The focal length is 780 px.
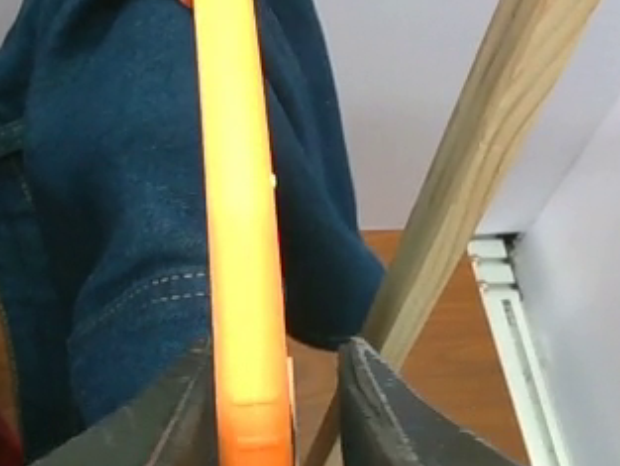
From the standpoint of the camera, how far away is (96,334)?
0.642 feet

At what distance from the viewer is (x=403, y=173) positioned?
2.294 feet

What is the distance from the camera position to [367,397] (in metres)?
0.108

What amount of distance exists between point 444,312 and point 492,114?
51.5cm

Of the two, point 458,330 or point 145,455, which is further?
point 458,330

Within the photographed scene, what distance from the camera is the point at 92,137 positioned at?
8.93 inches

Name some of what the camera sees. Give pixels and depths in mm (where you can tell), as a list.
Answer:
- blue denim garment (133, 167): 214 mm
- orange hanger (232, 167)

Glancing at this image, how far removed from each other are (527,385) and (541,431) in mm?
44

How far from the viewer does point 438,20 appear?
1.845 ft

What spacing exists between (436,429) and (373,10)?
488mm

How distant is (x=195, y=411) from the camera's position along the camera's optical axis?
0.103m

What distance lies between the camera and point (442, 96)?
62.7 centimetres

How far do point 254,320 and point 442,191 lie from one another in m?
0.148

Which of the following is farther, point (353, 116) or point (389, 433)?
point (353, 116)

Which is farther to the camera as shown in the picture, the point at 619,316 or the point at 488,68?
the point at 619,316

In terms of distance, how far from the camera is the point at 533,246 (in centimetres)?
77.7

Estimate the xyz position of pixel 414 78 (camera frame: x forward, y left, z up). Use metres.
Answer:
(0.607, -0.080, 0.119)

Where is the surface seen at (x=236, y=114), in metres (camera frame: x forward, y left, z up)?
(0.120, 0.011, 0.018)
